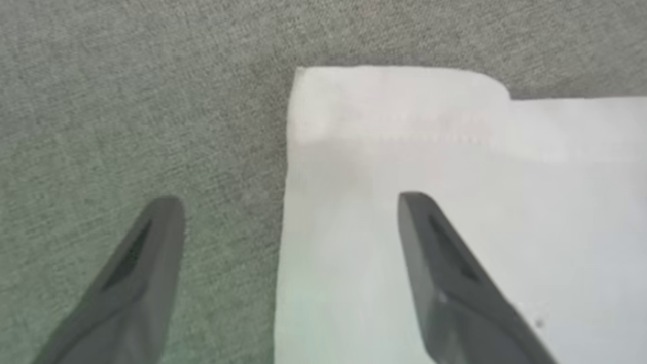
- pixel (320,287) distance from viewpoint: 5.0 in
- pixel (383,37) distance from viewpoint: 5.6 in
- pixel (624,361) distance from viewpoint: 4.9 in
